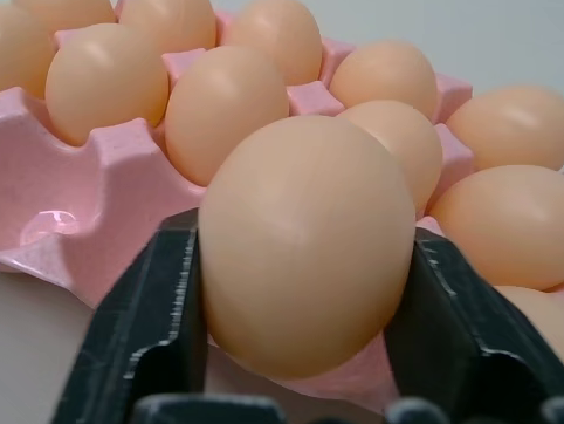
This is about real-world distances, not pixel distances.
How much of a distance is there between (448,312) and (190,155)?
0.302ft

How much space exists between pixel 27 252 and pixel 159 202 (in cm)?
3.8

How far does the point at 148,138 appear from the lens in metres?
0.132

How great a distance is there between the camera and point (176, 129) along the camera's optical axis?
13.6 cm

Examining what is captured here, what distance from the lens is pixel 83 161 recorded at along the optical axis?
0.138 metres

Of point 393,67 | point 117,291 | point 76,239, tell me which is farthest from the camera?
point 393,67

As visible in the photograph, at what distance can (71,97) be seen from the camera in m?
0.141

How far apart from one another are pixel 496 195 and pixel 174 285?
0.333ft

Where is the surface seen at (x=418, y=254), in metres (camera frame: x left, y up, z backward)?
(-0.023, -0.007, -0.078)

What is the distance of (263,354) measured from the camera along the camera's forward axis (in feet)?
0.241

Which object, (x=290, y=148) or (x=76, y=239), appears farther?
(x=76, y=239)

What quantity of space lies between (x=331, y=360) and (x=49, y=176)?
0.361 feet

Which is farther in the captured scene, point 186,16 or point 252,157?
point 186,16

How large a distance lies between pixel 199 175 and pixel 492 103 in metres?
0.105

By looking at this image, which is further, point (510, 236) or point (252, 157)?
point (510, 236)

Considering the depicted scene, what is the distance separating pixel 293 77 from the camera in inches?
6.66

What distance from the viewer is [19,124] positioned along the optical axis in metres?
0.139

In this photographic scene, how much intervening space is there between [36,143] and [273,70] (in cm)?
7.8

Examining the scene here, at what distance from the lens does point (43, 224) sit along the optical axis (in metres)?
0.137

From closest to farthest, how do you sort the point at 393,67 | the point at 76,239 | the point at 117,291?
the point at 117,291
the point at 76,239
the point at 393,67

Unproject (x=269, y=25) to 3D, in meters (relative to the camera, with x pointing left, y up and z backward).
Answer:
(0.005, 0.070, -0.170)

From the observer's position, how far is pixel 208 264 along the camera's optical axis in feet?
0.245

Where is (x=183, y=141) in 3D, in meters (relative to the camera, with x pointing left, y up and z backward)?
(0.029, 0.021, -0.136)
